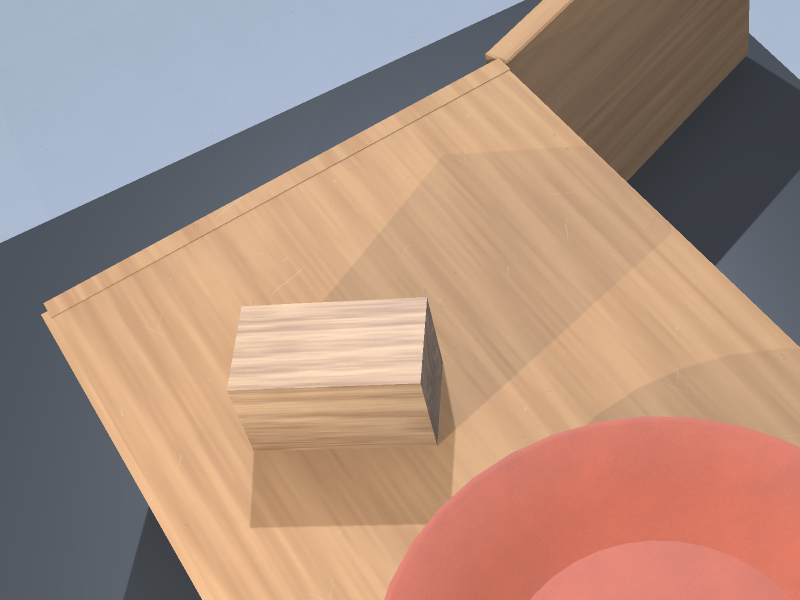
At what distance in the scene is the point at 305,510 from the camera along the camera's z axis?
1.921ft

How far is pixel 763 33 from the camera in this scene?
215.8cm

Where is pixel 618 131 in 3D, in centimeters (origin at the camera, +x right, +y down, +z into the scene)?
(12.7, -9.8, 85.4)

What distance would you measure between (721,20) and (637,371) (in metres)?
0.366

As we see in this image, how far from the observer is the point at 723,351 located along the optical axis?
0.600m

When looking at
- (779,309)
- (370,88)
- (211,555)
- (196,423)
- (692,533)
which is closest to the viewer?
(692,533)

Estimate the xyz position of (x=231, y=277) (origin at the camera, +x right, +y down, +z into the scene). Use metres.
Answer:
(-0.077, -0.010, 0.670)

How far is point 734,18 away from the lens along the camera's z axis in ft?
2.968

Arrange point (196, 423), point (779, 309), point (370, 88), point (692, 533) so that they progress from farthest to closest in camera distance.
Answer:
point (370, 88) > point (779, 309) > point (196, 423) > point (692, 533)

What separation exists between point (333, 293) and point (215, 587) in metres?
0.148

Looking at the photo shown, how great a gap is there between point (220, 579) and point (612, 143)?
39.7 centimetres

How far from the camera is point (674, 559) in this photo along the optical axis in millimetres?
541

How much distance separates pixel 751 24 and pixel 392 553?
1765mm

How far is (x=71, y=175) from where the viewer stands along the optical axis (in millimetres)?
2216

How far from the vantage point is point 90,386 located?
2.113ft

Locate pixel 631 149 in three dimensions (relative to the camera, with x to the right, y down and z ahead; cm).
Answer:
(13.8, -9.0, 87.7)

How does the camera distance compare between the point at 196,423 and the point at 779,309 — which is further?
the point at 779,309

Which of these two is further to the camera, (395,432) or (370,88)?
(370,88)

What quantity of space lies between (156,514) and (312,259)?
0.141 meters

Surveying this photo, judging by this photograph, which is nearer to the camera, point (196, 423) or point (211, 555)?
point (211, 555)

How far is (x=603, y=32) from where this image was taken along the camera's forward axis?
0.790 meters

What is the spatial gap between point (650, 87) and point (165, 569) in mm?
389

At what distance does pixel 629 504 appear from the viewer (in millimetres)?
552
